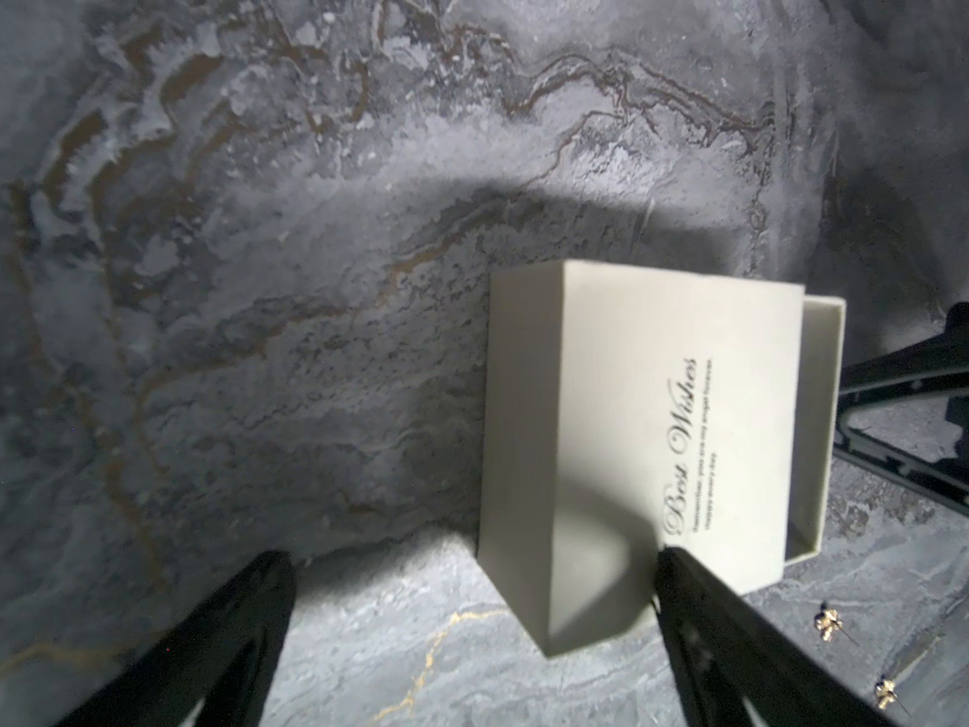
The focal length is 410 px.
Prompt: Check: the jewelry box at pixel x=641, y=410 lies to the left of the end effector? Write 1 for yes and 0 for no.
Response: 0

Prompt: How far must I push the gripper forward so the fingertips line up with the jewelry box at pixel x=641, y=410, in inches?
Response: About 0.3 in.

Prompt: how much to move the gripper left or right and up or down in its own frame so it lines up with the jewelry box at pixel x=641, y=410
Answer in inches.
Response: Right 1.4 in / up 1.5 in.

